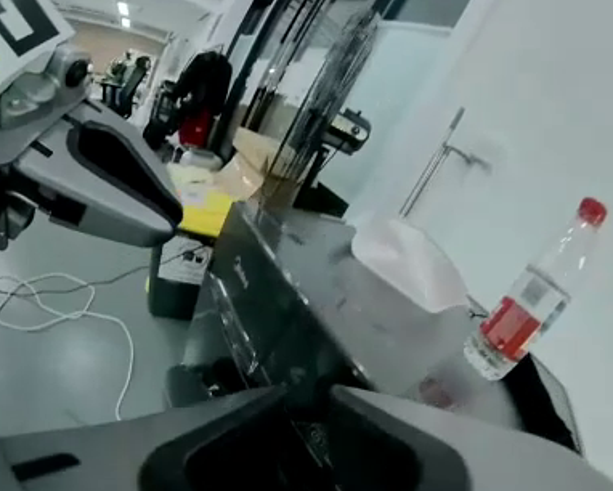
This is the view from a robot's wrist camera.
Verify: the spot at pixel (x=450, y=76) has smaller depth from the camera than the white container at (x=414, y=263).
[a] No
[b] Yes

a

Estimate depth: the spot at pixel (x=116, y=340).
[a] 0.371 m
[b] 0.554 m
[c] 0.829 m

c

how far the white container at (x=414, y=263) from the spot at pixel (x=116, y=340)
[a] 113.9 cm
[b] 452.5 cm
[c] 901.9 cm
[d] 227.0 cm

a

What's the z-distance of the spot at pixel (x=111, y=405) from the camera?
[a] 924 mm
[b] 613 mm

b

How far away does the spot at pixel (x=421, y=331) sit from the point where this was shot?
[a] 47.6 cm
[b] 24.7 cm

b

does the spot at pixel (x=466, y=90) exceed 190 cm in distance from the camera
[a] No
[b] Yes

a

